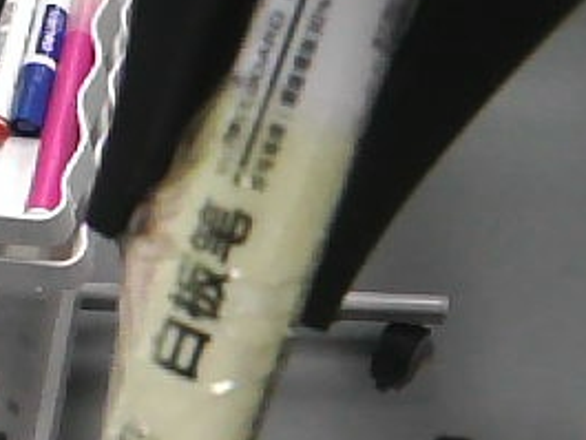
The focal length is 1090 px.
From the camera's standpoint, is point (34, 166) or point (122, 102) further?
point (34, 166)

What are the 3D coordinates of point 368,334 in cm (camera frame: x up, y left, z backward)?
(-12.2, -7.9, -116.3)

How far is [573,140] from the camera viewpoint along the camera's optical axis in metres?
1.28

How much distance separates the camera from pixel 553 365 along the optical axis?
114.3 centimetres

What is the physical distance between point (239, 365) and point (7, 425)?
53.9 centimetres

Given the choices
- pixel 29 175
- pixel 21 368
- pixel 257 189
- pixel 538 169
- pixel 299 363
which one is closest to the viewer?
pixel 257 189

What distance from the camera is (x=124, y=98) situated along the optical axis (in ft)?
0.42

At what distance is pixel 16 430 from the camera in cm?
64.2

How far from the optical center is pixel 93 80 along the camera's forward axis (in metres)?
0.46

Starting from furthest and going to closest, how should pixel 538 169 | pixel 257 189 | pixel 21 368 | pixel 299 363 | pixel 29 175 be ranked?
pixel 538 169 > pixel 299 363 > pixel 21 368 > pixel 29 175 > pixel 257 189

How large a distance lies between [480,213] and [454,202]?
1.24 inches

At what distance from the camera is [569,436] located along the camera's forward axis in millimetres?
1104

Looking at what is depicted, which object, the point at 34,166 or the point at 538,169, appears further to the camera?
the point at 538,169

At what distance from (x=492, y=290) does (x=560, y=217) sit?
0.12m

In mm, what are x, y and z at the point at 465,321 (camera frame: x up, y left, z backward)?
(-107, -181, -1168)

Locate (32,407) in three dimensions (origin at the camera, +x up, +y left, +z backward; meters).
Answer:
(-0.116, 0.162, -0.668)

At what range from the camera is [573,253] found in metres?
1.21

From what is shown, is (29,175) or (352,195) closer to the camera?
(352,195)

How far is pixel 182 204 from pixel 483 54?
38 millimetres

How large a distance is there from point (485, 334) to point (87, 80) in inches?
30.67

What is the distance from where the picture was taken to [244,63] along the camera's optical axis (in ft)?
0.41

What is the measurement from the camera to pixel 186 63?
0.12m
